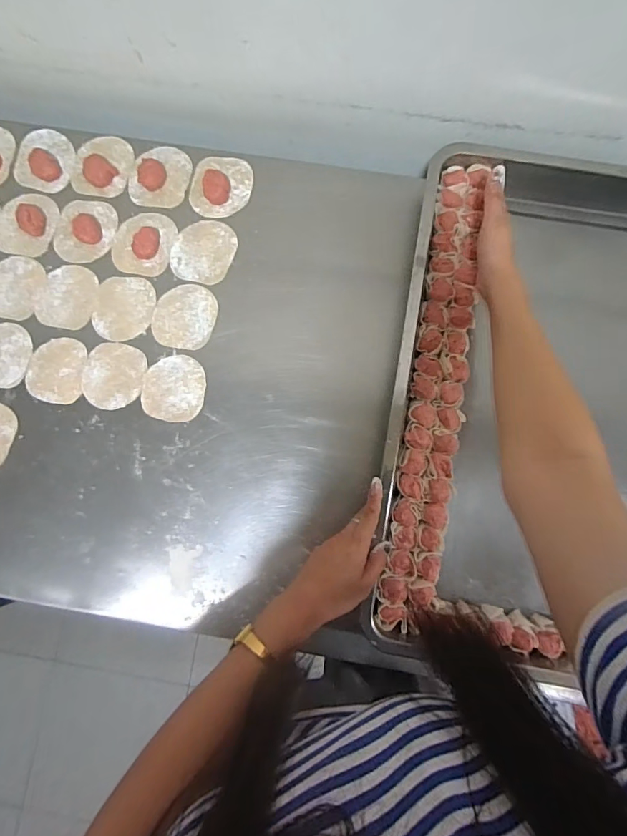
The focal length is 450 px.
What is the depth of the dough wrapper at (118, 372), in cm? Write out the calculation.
Endpoints: (113, 343), (113, 410)
Real size ≈ 8.5 cm
Size in the image = 410 − 343 = 67 px
Distance = focal length × real size / size in the image = 450 × 8.5 / 67 = 57.1 cm
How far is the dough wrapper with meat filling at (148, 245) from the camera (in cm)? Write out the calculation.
Endpoints: (112, 244), (173, 244)
Real size ≈ 7.9 cm
Size in the image = 173 − 112 = 61 px
Distance = focal length × real size / size in the image = 450 × 7.9 / 61 = 58.3 cm
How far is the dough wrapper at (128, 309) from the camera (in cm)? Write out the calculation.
Endpoints: (94, 309), (154, 309)
Real size ≈ 7.8 cm
Size in the image = 154 − 94 = 60 px
Distance = focal length × real size / size in the image = 450 × 7.8 / 60 = 58.5 cm
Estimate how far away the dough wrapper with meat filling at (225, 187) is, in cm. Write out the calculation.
Endpoints: (189, 188), (253, 187)
Real size ≈ 8.3 cm
Size in the image = √((253 − 189)² + (188 − 187)²) = 64 px
Distance = focal length × real size / size in the image = 450 × 8.3 / 64 = 58.4 cm
